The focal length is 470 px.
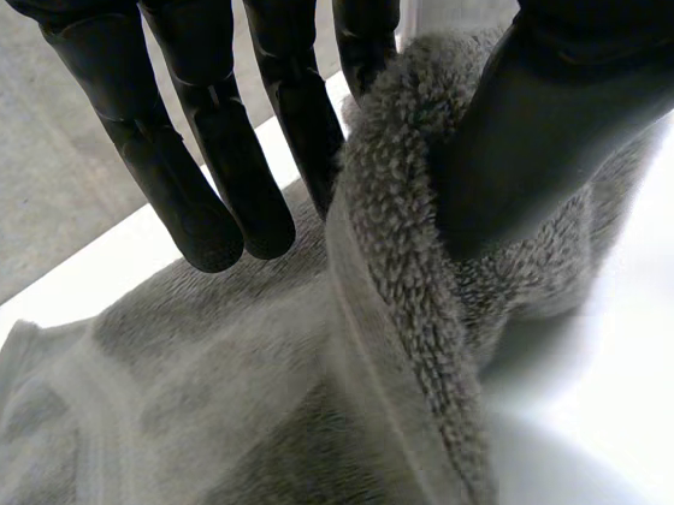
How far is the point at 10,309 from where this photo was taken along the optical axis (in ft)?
1.871

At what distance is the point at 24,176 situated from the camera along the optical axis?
1.976 ft

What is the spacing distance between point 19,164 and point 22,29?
164 mm

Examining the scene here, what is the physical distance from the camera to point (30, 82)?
1.963 ft

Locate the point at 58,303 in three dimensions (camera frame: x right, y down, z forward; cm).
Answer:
(-31.1, 5.7, 52.9)

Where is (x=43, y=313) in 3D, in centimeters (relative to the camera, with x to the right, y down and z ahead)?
(-32.4, 6.8, 52.4)

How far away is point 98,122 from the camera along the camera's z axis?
2.134 feet

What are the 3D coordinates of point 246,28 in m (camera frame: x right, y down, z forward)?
(-0.148, -0.366, 0.777)

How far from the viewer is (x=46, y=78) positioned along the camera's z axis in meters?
0.608

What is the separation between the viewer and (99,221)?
0.661 meters

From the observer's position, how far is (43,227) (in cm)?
62.0

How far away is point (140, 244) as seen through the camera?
0.579 m

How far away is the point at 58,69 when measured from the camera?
2.024 ft
